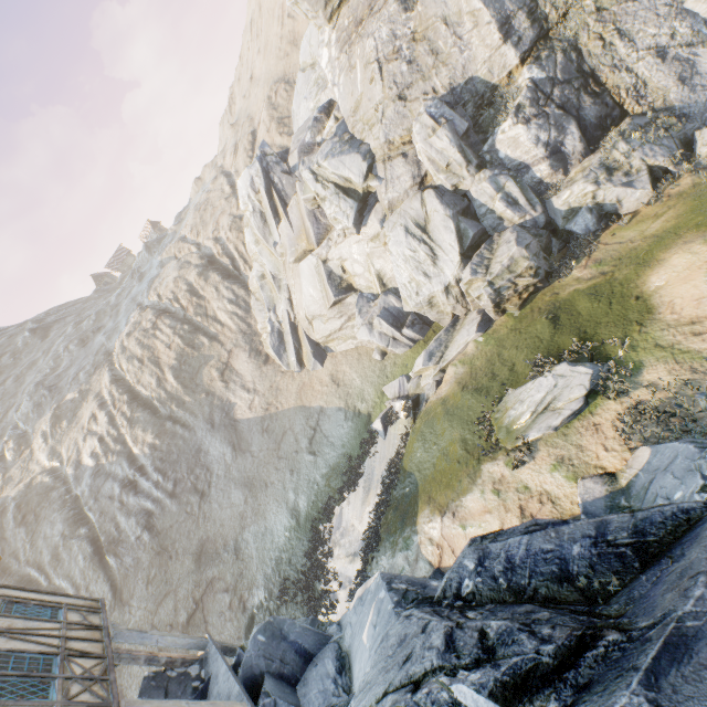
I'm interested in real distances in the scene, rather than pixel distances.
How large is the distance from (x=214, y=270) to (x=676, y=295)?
126 feet

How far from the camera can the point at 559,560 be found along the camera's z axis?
5.41 metres

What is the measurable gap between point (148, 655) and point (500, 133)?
75.6 ft

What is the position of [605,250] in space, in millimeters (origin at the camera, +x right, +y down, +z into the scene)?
(9634, -3942, 13492)

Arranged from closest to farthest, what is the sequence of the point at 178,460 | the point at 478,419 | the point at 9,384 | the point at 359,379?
the point at 478,419, the point at 359,379, the point at 178,460, the point at 9,384

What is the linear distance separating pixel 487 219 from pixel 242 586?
24.5 m

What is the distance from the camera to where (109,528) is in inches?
1136

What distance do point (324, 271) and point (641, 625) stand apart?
2354 cm

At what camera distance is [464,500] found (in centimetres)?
1273

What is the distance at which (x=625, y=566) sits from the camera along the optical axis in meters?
4.83

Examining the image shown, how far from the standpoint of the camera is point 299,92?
101 ft

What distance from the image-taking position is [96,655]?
7.96 meters

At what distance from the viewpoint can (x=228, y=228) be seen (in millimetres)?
39312

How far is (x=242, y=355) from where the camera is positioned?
32.4 metres

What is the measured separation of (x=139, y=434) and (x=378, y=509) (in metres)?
26.5

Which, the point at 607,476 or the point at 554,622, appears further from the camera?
the point at 607,476

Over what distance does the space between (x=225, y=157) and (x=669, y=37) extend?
2066 inches

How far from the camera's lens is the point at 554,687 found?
297 cm

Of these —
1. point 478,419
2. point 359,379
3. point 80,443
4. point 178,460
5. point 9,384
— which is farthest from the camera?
point 9,384

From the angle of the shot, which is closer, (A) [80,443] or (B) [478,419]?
(B) [478,419]

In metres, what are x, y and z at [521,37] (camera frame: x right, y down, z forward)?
(7.08, -13.30, 14.86)

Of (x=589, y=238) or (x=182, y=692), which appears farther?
(x=589, y=238)

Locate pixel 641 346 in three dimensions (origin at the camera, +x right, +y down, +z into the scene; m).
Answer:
(8.48, -0.21, 10.41)
